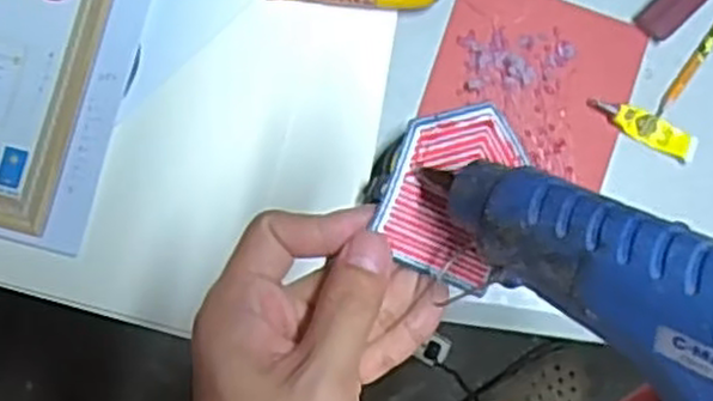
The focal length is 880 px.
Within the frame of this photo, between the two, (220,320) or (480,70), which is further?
(480,70)

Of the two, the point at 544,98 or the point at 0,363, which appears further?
the point at 0,363

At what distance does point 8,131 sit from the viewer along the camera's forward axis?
1.926 feet

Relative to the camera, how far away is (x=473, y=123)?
343mm

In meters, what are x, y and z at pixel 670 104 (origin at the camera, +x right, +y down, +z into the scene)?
(0.226, -0.069, 0.627)

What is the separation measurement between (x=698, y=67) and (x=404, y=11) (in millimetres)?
214

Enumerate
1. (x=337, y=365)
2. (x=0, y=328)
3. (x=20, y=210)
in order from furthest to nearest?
1. (x=0, y=328)
2. (x=20, y=210)
3. (x=337, y=365)

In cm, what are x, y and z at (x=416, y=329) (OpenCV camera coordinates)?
(2.4, 5.0, 34.5)

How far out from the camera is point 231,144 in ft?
1.957

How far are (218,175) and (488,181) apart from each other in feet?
1.078

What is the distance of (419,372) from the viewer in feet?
4.285

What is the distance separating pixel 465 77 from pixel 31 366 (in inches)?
35.70

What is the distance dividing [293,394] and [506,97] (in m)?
0.375

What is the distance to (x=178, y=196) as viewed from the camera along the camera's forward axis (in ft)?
1.942

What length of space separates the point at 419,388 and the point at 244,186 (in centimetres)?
78.4

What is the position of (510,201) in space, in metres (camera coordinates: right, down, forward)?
(0.050, 0.000, 0.284)

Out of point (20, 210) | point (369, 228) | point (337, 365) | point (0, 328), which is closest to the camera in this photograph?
point (337, 365)

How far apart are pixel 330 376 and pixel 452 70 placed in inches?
14.46

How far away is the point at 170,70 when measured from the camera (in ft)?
1.959

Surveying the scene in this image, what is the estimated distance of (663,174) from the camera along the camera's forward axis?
618mm

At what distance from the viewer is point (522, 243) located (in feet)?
0.925

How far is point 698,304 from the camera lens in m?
0.245

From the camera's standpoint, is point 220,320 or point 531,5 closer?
point 220,320
